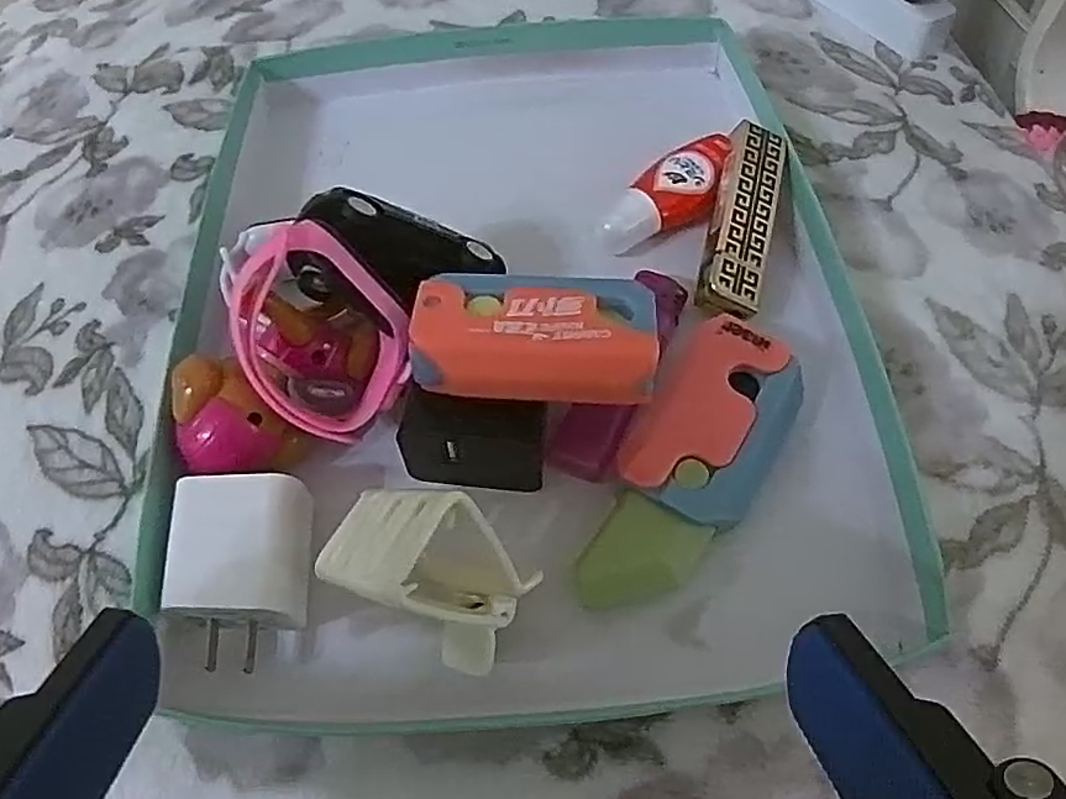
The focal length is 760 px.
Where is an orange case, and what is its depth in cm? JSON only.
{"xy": [535, 338], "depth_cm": 20.7}
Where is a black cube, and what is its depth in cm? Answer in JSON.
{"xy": [470, 446], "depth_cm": 22.4}
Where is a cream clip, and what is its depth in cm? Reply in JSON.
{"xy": [424, 555], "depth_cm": 18.0}
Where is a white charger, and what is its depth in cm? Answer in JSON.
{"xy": [235, 548], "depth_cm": 21.1}
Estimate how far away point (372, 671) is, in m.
0.21
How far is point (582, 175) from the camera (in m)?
0.31
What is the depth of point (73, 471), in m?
0.26
